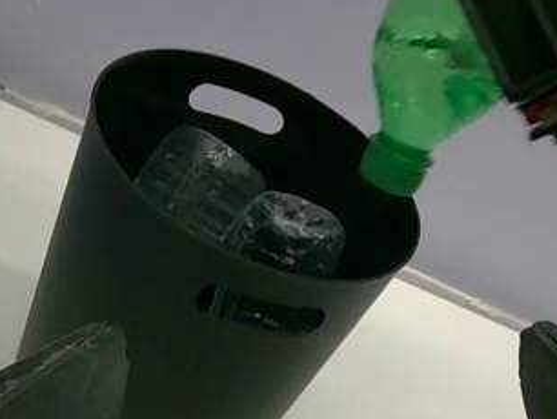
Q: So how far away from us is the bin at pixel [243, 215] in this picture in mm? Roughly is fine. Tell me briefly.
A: It's roughly 409 mm from the lens.
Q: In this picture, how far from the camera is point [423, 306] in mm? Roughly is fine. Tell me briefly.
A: Its depth is about 791 mm.
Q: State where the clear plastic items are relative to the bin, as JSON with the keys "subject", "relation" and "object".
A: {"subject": "clear plastic items", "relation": "in", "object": "black bin"}
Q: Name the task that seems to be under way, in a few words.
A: Putting bottles in a bin
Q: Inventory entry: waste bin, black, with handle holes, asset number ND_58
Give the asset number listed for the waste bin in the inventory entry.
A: The asset number listed for the waste bin is ND_58.
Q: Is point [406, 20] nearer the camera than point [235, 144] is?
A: yes
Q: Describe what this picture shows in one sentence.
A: A green plastic bottle is held upside down over the rim of a black bin with oval handle holes, which already has clear plastic items inside.
